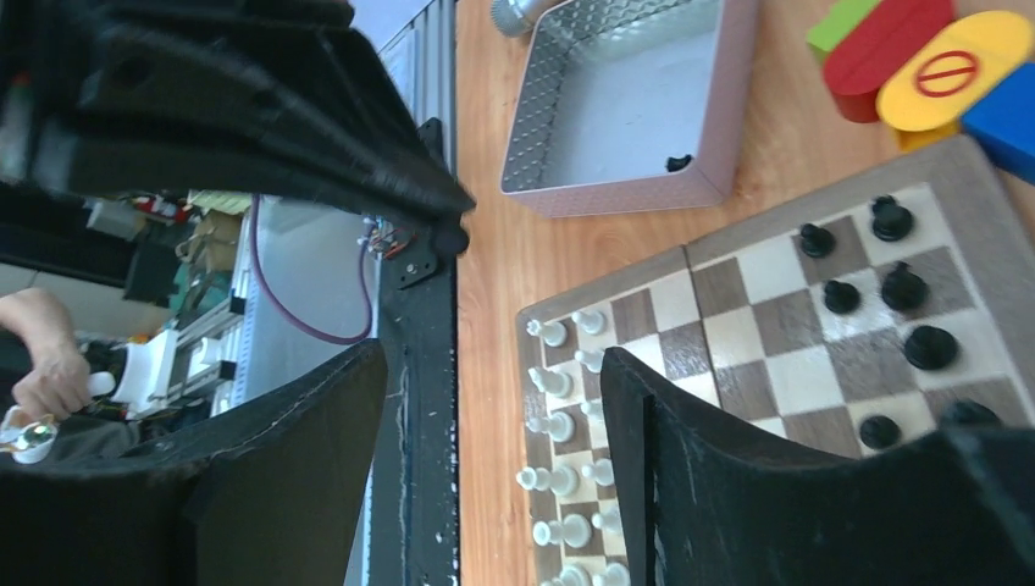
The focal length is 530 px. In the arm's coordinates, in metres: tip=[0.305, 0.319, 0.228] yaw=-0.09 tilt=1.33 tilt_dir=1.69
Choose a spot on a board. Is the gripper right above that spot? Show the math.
Board: pixel (717, 314)
Where the gripper would land: (723, 420)
Error right in the image ≈ 0.005 m
Error up in the image ≈ 0.060 m
Image right, in the arm's axes = (cos(yaw), sin(yaw)) = (cos(-0.09), sin(-0.09)) = (0.996, -0.090)
Image up, in the arm's axes = (-sin(yaw), cos(yaw)) = (0.090, 0.996)
Move = error right * image right + error up * image up = 0.005 * (0.996, -0.090) + 0.060 * (0.090, 0.996) = (0.010, 0.059) m
Target = tip + move = (0.305, 0.319) + (0.010, 0.059) = (0.315, 0.378) m
Distance to move = sqrt(0.010^2 + 0.059^2) = 0.060 m
Lined up (within 0.02 m)? 0.060 >= 0.02, so no
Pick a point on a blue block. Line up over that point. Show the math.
Blue block: pixel (1001, 116)
Where the gripper would land: (723, 420)
Error right in the image ≈ 0.144 m
Error up in the image ≈ 0.118 m
Image right, in the arm's axes = (cos(yaw), sin(yaw)) = (cos(-0.09), sin(-0.09)) = (0.996, -0.090)
Image up, in the arm's axes = (-sin(yaw), cos(yaw)) = (0.090, 0.996)
Move = error right * image right + error up * image up = 0.144 * (0.996, -0.090) + 0.118 * (0.090, 0.996) = (0.154, 0.105) m
Target = tip + move = (0.305, 0.319) + (0.154, 0.105) = (0.459, 0.424) m
Distance to move = sqrt(0.154^2 + 0.105^2) = 0.186 m
Lined up to begin with (within 0.02 m)? 0.186 >= 0.02, so no
